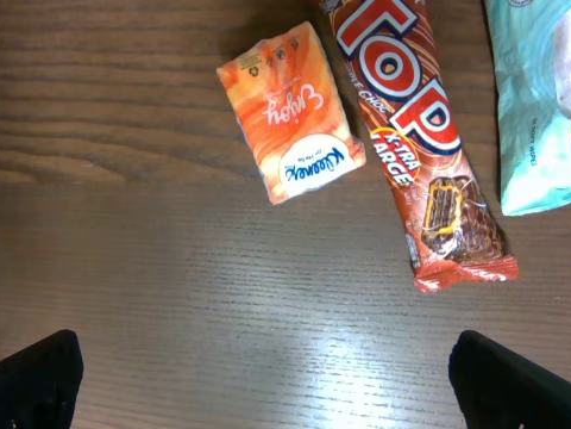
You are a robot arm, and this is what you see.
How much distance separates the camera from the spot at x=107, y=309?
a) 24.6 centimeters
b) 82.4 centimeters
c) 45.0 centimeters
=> a
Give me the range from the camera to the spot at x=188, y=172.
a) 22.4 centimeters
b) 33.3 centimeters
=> a
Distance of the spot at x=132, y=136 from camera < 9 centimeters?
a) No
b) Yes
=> a
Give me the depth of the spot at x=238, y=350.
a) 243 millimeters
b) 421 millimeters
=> a
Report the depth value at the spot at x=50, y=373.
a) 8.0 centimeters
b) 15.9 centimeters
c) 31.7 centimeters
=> a
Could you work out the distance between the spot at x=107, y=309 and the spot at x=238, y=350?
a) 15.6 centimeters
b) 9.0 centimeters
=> b
